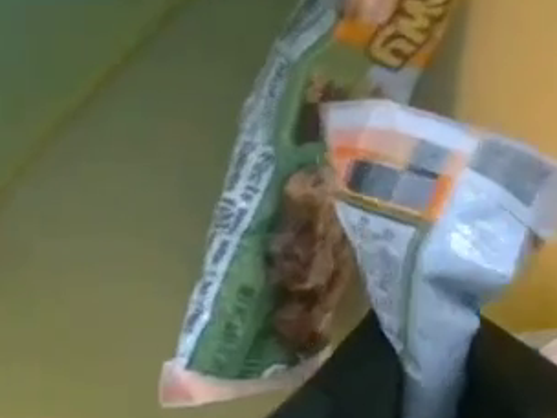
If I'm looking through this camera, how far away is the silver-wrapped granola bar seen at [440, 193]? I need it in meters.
The camera is 0.085 m from the silver-wrapped granola bar seen at [440, 193].
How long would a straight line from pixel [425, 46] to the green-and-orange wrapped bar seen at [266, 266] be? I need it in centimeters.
My estimate is 5.2 cm.
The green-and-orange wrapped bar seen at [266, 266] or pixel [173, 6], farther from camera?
My answer is pixel [173, 6].
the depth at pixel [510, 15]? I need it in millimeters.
Approximately 135 mm.
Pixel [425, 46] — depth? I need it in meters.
0.113 m, roughly.
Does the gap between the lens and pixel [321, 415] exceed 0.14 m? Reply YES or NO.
NO
